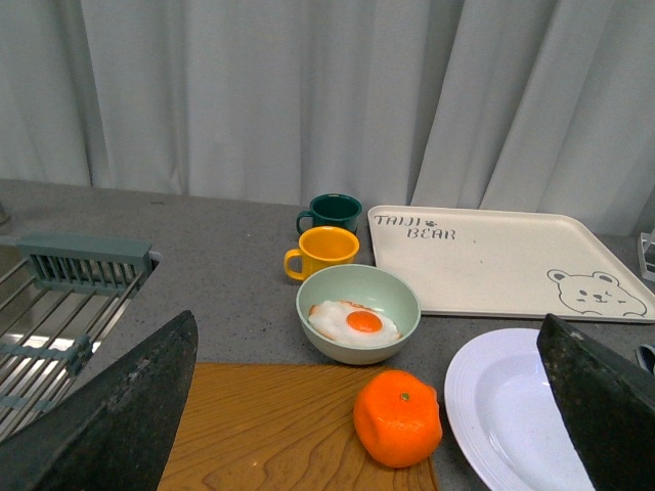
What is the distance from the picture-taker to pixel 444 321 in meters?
0.510

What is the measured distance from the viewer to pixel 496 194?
0.705 metres

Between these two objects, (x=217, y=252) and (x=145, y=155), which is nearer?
(x=217, y=252)

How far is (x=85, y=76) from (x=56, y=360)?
0.462 metres

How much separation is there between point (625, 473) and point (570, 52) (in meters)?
0.650

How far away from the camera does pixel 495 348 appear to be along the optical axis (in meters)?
0.436

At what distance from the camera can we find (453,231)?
0.689 m

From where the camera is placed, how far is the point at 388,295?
48.5 cm

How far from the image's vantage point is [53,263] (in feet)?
2.012

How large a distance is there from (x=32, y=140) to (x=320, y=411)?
2.325 ft

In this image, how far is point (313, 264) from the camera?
0.498 metres

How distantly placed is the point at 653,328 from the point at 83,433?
65.1 centimetres

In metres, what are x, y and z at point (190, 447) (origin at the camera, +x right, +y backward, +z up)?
(-0.114, -0.341, -0.165)

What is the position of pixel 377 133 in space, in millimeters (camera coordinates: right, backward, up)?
(81, -656, 190)

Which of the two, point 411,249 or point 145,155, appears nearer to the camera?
point 411,249

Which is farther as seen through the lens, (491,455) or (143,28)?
(143,28)

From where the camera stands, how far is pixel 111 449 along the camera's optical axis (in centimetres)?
6.6

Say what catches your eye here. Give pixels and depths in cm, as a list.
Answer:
- wooden cutting board (276,429): 36.1 cm
- orange (397,417): 31.9 cm
- plate (507,415): 39.6 cm
